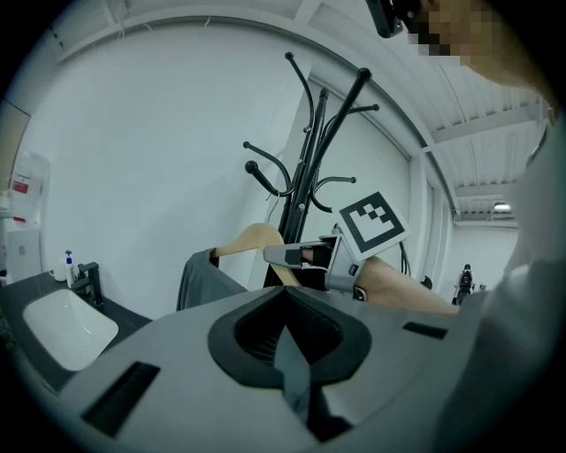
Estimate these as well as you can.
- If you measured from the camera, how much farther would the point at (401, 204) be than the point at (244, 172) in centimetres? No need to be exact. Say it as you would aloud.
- sixty-six centimetres
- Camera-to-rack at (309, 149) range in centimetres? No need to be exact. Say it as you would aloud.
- twenty-eight centimetres
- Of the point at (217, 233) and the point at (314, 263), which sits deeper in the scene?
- the point at (217, 233)
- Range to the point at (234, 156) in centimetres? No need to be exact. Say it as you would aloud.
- forty-eight centimetres
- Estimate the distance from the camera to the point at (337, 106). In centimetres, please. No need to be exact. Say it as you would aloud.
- eighty-five centimetres
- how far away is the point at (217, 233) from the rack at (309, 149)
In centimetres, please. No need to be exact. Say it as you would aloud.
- forty-two centimetres
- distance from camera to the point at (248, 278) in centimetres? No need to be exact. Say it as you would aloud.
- fifty-two centimetres
